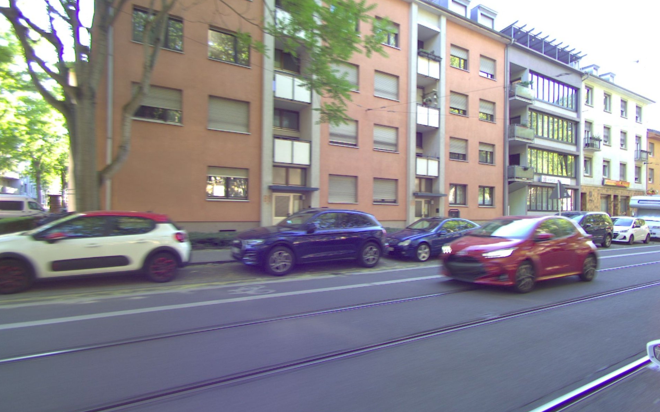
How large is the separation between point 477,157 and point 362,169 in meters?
10.3

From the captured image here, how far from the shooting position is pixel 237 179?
51.2ft

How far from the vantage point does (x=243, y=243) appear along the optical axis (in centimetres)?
845

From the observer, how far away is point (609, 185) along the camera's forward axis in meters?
33.4

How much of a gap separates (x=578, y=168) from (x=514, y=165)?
1089 cm

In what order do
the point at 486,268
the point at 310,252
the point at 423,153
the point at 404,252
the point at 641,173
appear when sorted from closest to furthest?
the point at 486,268
the point at 310,252
the point at 404,252
the point at 423,153
the point at 641,173

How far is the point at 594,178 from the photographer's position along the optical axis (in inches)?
1258

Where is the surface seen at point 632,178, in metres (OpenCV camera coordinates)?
(32.86, -2.88, 36.89)

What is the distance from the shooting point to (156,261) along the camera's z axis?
7.44 m

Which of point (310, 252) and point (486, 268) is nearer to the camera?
point (486, 268)

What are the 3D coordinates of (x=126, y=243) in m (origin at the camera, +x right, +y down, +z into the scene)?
(-4.25, 0.76, 7.17)

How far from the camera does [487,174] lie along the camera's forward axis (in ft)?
78.2

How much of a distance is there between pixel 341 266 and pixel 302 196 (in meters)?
7.72

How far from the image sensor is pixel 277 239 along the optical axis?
8.54m

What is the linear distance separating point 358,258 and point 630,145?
41.2 metres

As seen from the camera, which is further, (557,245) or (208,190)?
(208,190)

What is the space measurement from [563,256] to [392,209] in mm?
12323

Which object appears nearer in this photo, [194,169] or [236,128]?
[194,169]

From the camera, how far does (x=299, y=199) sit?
55.7 feet

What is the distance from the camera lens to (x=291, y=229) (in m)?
8.68

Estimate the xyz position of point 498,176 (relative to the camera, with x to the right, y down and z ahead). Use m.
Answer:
(12.06, -2.06, 24.43)

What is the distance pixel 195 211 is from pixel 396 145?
11.5 m

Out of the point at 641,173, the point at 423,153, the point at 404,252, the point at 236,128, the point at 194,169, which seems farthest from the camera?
the point at 641,173
